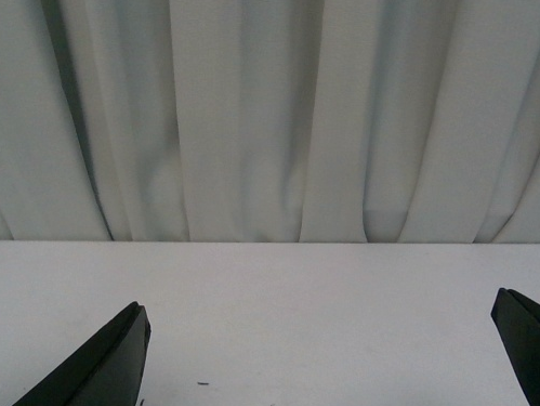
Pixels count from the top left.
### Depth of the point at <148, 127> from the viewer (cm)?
That's 48.2 cm.

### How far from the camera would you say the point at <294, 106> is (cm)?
46.0 cm.

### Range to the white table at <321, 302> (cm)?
46.7 cm.

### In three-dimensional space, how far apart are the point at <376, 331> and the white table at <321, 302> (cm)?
Somewhere around 6.6 cm.

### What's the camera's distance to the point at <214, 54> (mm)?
Close to 415 mm.

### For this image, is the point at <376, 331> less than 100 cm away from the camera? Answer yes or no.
yes

